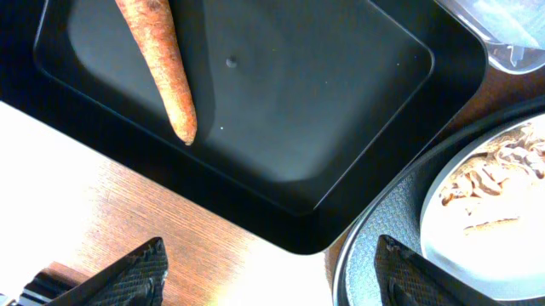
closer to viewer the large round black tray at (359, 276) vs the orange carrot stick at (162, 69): orange carrot stick
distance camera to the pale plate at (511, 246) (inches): 10.1
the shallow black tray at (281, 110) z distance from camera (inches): 8.3
